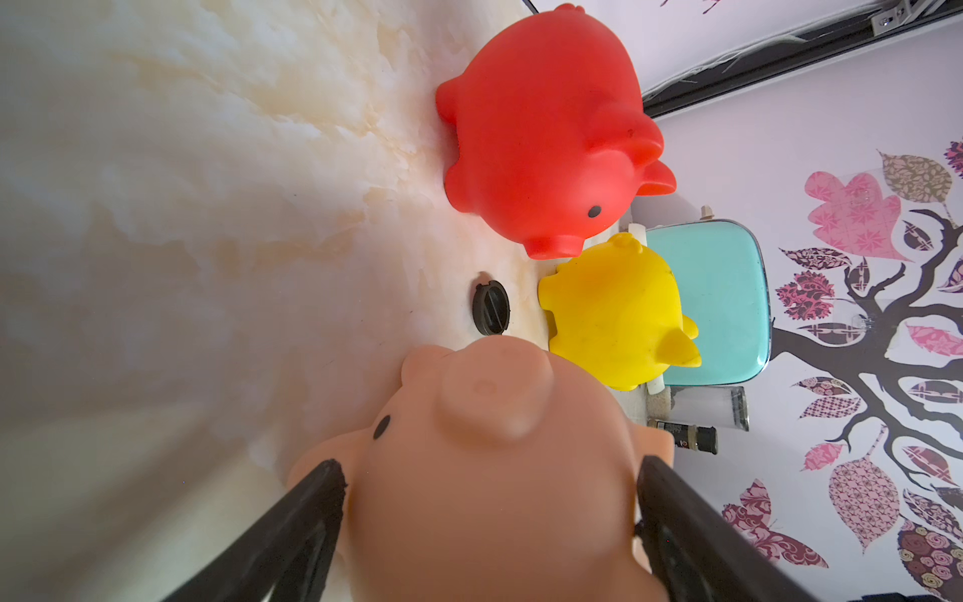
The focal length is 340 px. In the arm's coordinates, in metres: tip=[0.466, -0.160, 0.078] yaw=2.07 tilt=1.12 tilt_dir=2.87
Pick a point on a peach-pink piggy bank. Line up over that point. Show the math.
Peach-pink piggy bank: pixel (493, 465)
Going straight down, the gripper lands at: (485, 478)
Error right in the picture ≈ -0.011 m (as if seen from straight overhead; perspective puts the point's pixel right of the landing spot)
Error up in the picture ≈ 0.007 m
Picture right, in the arm's axes = (cos(yaw), sin(yaw)) = (cos(2.07), sin(2.07)) = (-0.479, 0.878)
Picture up, in the arm's axes = (-sin(yaw), cos(yaw)) = (-0.878, -0.479)
Move = error right * picture right + error up * picture up = -0.011 * (-0.479, 0.878) + 0.007 * (-0.878, -0.479) = (-0.001, -0.013) m
Target = tip + move = (0.466, -0.160) + (-0.001, -0.013) = (0.465, -0.173) m
Length of the move = sqrt((-0.001)^2 + (-0.013)^2) = 0.013 m
Lined up before moving (within 0.02 m)? 0.013 < 0.02, so yes
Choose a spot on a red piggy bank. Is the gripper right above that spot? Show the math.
Red piggy bank: pixel (559, 141)
Going straight down, the gripper lands at: (485, 478)
Error right in the picture ≈ 0.045 m
Error up in the picture ≈ 0.124 m
Picture right, in the arm's axes = (cos(yaw), sin(yaw)) = (cos(2.07), sin(2.07)) = (-0.479, 0.878)
Picture up, in the arm's axes = (-sin(yaw), cos(yaw)) = (-0.878, -0.479)
Move = error right * picture right + error up * picture up = 0.045 * (-0.479, 0.878) + 0.124 * (-0.878, -0.479) = (-0.130, -0.020) m
Target = tip + move = (0.466, -0.160) + (-0.130, -0.020) = (0.336, -0.180) m
Length of the move = sqrt((-0.130)^2 + (-0.020)^2) = 0.132 m
Lined up (within 0.02 m)? 0.132 >= 0.02, so no
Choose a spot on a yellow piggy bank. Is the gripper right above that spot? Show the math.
Yellow piggy bank: pixel (627, 333)
Going straight down, the gripper lands at: (485, 478)
Error right in the picture ≈ 0.184 m
Error up in the picture ≈ 0.055 m
Picture right, in the arm's axes = (cos(yaw), sin(yaw)) = (cos(2.07), sin(2.07)) = (-0.479, 0.878)
Picture up, in the arm's axes = (-sin(yaw), cos(yaw)) = (-0.878, -0.479)
Move = error right * picture right + error up * picture up = 0.184 * (-0.479, 0.878) + 0.055 * (-0.878, -0.479) = (-0.136, 0.135) m
Target = tip + move = (0.466, -0.160) + (-0.136, 0.135) = (0.330, -0.025) m
Length of the move = sqrt((-0.136)^2 + 0.135^2) = 0.192 m
Lined up (within 0.02 m)? 0.192 >= 0.02, so no
